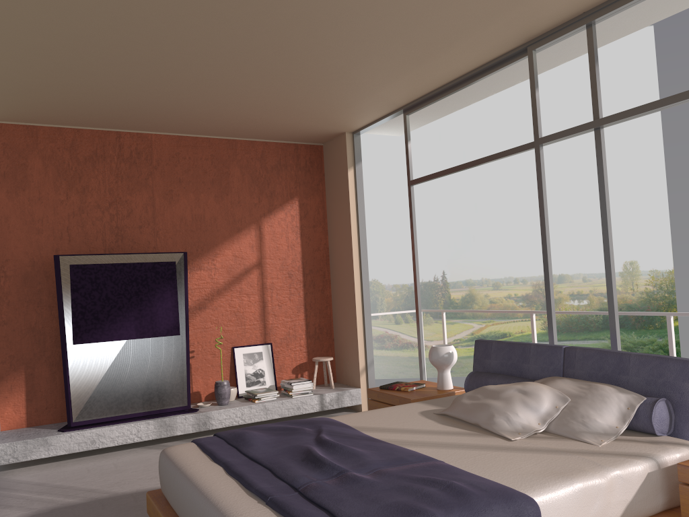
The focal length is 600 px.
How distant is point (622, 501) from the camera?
255 centimetres

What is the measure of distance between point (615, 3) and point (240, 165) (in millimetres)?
4179

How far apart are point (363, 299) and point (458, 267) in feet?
55.6

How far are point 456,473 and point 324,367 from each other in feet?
14.4

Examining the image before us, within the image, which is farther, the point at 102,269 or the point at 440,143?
the point at 440,143

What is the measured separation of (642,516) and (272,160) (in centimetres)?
534

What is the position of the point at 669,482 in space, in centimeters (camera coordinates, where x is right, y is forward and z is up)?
(147, 270, -101)

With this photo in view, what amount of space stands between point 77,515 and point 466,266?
20.2 meters

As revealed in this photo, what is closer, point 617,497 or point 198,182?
point 617,497

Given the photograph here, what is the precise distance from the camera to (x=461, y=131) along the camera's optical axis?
76.4ft

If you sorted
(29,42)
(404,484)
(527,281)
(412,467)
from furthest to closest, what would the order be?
(527,281) → (29,42) → (412,467) → (404,484)

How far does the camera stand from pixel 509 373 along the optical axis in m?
4.12

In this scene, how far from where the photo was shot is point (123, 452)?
18.1ft

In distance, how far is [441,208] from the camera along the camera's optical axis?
23319 mm

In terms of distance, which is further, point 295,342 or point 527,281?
point 527,281

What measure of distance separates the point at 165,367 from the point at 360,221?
261 centimetres

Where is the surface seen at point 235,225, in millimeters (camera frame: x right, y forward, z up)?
(-1217, 6681, 373)

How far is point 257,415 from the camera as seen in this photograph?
6.05 m

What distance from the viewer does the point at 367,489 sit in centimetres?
239

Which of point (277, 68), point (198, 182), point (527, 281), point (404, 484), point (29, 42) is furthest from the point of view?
point (527, 281)

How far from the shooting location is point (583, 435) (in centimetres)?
301

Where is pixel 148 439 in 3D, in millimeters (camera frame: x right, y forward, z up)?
(-1819, 5533, -1681)

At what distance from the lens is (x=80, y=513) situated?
3.99 meters
